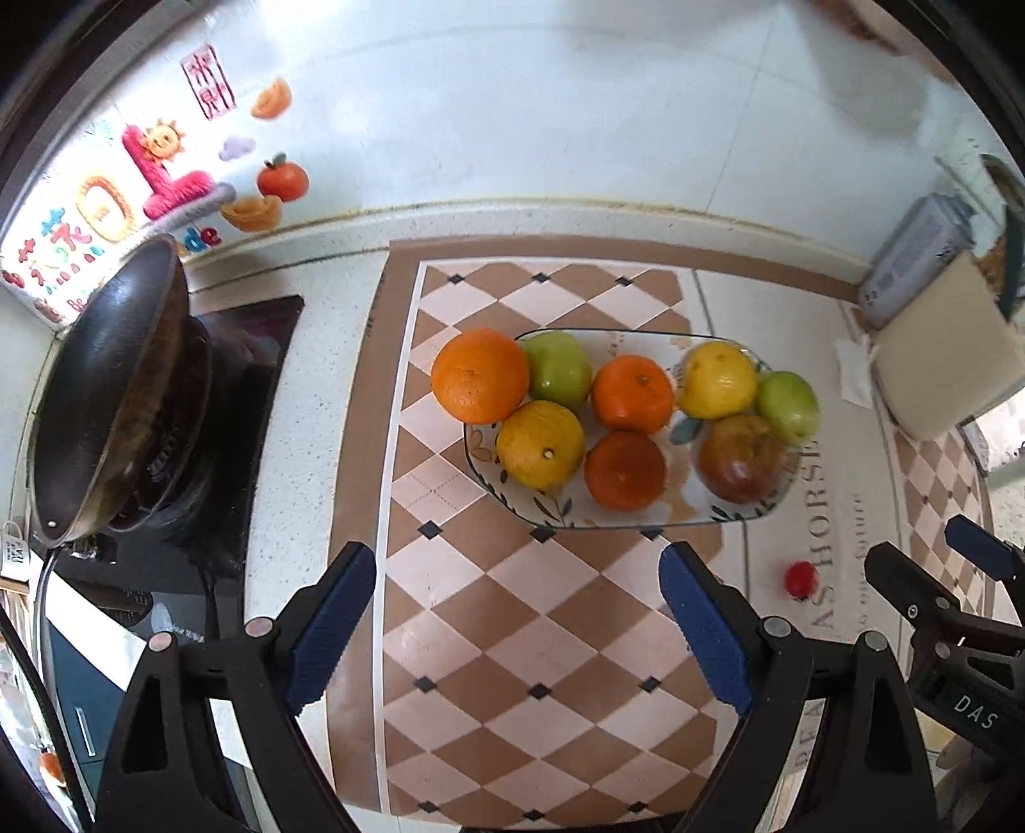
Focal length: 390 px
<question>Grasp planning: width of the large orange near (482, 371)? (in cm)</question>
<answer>6.2 cm</answer>
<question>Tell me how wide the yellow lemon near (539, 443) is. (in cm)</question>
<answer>5.7 cm</answer>
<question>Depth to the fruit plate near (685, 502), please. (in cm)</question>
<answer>27.4 cm</answer>
